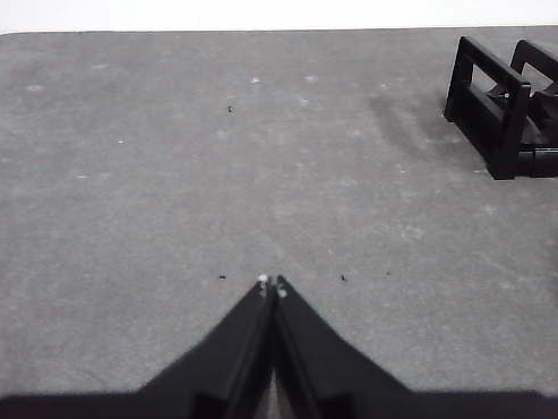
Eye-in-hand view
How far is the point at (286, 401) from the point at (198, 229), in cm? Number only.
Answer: 24.8
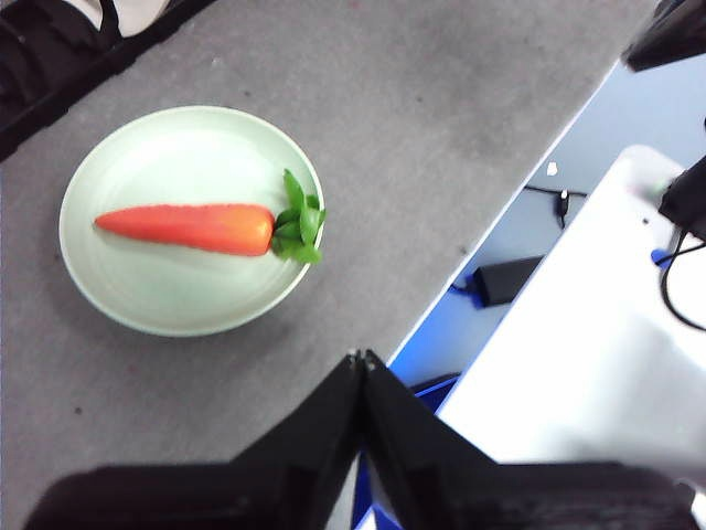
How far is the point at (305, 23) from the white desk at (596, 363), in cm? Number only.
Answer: 41.9
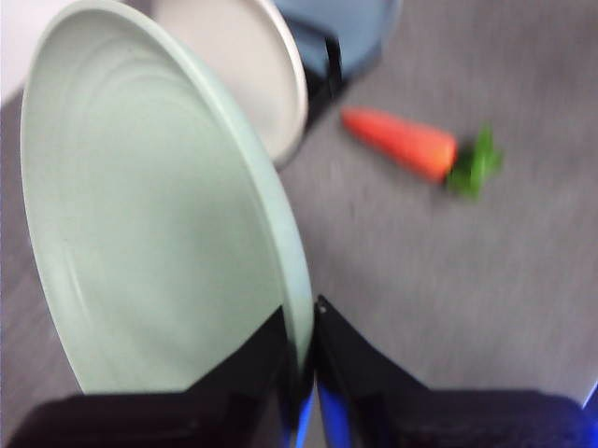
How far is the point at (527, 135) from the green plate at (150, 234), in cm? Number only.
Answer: 39.8
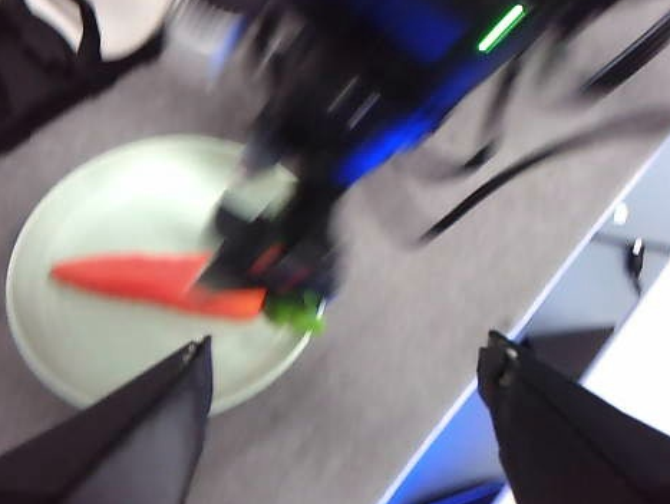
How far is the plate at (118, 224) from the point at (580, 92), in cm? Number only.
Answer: 38.7
